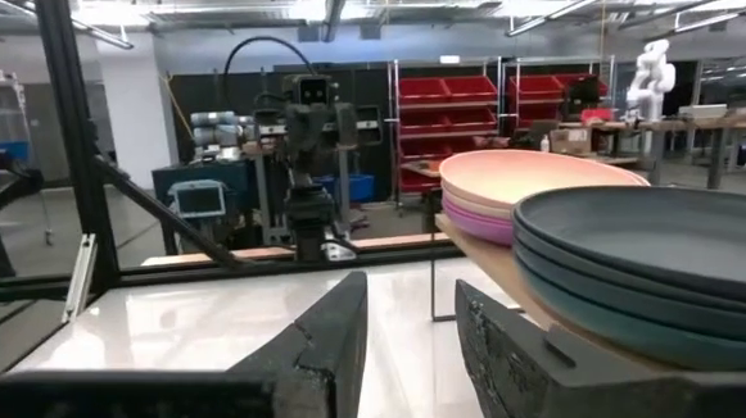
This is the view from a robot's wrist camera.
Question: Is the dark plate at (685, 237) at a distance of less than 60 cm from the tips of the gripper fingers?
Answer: yes

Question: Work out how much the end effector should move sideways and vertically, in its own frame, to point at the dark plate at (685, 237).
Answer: 21.1 cm right / 5.9 cm down

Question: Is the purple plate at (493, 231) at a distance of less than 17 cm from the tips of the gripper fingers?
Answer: no

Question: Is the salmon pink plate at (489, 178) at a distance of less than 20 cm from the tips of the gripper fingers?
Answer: no

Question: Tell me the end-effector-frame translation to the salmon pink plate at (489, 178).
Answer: 12.7 cm right / 6.9 cm down / 34.7 cm forward

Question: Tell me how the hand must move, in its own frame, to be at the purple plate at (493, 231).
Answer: 10.5 cm right / 9.0 cm down / 24.8 cm forward

